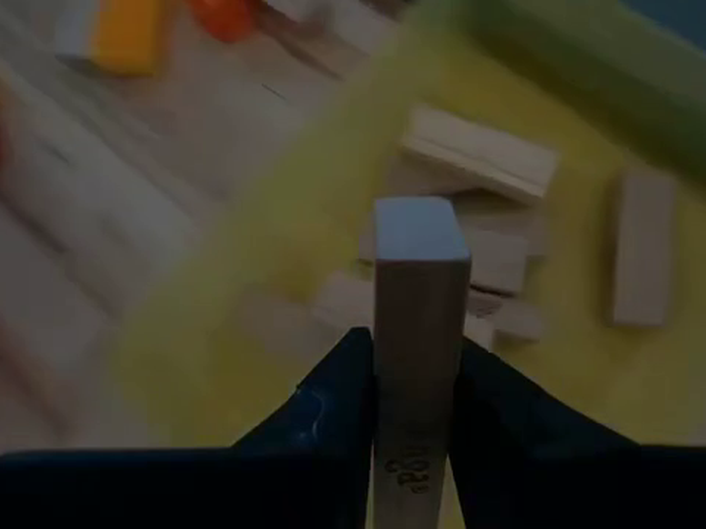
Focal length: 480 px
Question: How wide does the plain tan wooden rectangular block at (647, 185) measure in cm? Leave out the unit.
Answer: 2.6

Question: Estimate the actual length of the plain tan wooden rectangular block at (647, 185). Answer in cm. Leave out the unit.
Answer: 7.6

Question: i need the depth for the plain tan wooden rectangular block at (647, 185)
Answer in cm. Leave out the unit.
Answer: 23.0

